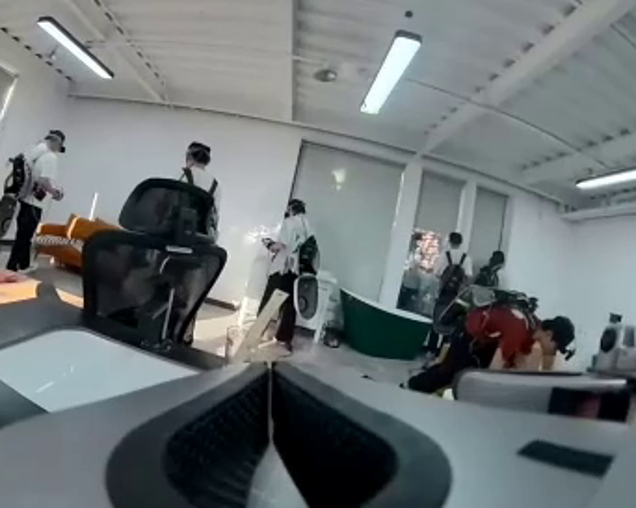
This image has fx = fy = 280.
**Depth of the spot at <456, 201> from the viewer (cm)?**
Roughly 413 cm

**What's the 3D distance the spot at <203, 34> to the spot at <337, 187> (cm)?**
Roughly 259 cm

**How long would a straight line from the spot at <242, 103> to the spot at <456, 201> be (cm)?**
Roughly 349 cm

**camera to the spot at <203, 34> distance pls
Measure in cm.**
Roughly 212 cm

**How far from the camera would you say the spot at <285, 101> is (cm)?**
Roughly 307 cm

